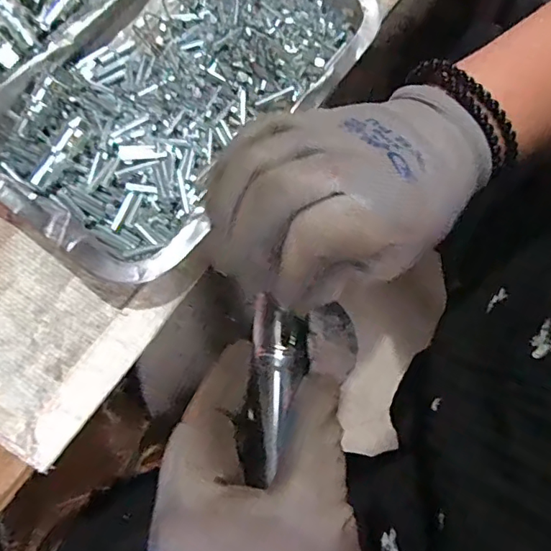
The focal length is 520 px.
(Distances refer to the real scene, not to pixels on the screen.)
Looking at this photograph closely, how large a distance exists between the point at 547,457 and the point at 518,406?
0.03 meters

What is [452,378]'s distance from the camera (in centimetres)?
30.4

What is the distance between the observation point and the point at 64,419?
0.29 m

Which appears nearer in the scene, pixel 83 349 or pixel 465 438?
pixel 465 438

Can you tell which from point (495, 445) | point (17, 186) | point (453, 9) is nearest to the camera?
point (495, 445)

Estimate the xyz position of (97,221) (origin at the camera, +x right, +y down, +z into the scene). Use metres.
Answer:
(-0.107, -0.033, 0.320)

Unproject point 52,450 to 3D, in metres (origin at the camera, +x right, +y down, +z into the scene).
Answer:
(-0.117, 0.092, 0.289)

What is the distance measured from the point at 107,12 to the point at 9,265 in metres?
0.19

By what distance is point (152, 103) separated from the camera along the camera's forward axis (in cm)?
34.7

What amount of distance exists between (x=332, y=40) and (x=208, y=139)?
0.12 meters

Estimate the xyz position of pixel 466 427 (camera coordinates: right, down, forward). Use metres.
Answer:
(0.095, 0.075, 0.263)

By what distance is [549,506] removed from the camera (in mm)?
203

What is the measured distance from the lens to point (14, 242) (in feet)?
1.09

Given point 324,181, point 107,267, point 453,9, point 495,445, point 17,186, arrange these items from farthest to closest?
1. point 453,9
2. point 17,186
3. point 107,267
4. point 495,445
5. point 324,181

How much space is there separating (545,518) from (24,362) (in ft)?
0.89

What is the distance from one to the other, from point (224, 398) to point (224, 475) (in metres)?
0.03

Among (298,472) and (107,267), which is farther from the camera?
(107,267)

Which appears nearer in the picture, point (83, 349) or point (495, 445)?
point (495, 445)

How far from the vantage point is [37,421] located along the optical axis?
0.945 ft

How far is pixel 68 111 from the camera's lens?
1.140ft

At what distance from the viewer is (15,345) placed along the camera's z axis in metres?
0.31

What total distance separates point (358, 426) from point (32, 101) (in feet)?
2.20

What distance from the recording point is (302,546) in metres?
0.19
